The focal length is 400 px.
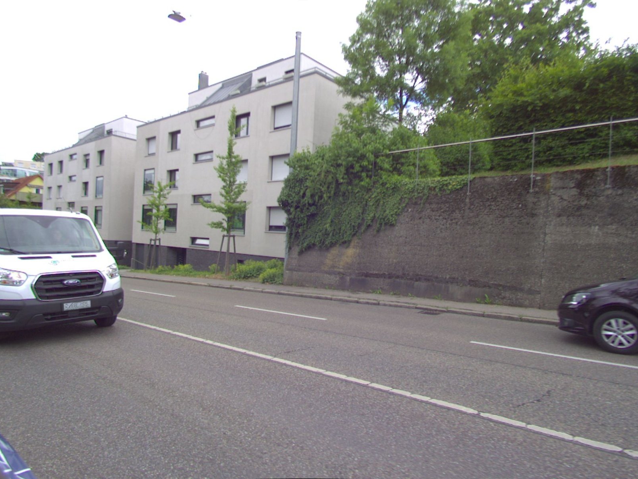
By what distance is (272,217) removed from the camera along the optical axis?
894 inches

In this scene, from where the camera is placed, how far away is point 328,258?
14236 millimetres

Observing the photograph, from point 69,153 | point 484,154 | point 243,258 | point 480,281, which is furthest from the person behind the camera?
point 69,153

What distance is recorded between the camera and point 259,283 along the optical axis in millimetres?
16537

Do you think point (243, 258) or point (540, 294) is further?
point (243, 258)

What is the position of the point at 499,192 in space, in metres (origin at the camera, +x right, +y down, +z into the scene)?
(4.86, -1.24, 10.91)

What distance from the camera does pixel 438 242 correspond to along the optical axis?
11.8 metres

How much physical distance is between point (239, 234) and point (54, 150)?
125 feet

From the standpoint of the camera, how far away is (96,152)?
38.6 metres

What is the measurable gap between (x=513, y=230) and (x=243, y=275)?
1109 cm

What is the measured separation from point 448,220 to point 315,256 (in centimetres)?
505

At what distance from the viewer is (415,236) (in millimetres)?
12252

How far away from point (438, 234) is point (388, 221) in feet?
5.45

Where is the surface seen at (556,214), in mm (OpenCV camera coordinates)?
(5812, -584, 9958)

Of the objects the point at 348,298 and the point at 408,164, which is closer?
the point at 348,298

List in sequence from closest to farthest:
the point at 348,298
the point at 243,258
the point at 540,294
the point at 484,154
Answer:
the point at 540,294 → the point at 348,298 → the point at 484,154 → the point at 243,258

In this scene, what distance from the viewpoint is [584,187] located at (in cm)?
964

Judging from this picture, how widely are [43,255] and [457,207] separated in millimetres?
10091

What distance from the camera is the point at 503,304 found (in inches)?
408

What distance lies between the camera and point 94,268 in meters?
7.66

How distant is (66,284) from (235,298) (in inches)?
235

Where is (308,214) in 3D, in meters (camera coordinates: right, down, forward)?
(-0.39, -0.88, 14.68)

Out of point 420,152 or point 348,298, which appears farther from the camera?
point 420,152
